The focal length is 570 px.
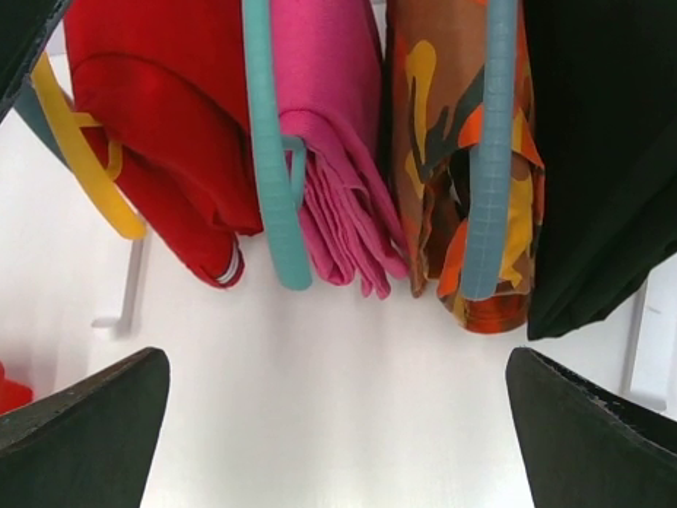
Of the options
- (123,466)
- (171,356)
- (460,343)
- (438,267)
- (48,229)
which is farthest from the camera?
(48,229)

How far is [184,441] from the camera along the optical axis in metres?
0.535

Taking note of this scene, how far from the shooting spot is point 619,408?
10.0 cm

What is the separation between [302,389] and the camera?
1.756ft

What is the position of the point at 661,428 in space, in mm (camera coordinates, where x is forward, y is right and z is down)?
(90, 52, 28)

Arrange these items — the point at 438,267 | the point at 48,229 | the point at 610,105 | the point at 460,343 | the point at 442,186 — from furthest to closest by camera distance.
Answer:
the point at 48,229 > the point at 460,343 > the point at 438,267 > the point at 442,186 > the point at 610,105

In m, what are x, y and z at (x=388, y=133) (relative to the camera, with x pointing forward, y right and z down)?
(0.387, 0.034, -0.080)

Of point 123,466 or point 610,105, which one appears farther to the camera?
point 610,105

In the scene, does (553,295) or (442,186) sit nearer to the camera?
(442,186)

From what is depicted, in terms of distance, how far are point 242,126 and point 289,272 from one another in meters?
0.182

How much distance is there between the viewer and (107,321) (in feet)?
1.890

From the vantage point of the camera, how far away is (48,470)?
0.089 meters

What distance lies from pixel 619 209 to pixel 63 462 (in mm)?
272

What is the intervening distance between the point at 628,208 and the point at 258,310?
1.239 feet

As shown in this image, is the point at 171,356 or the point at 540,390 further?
the point at 171,356

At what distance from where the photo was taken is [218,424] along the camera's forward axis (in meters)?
0.536

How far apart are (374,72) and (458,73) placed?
10.8 cm

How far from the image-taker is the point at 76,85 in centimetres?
31.3

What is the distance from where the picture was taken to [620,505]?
87 millimetres

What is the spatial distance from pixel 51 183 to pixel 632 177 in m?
0.636

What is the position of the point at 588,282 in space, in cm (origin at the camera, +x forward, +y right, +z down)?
(33.9, 15.0, 1.7)

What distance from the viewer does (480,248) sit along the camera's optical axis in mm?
227

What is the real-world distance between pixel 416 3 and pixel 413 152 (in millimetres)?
84
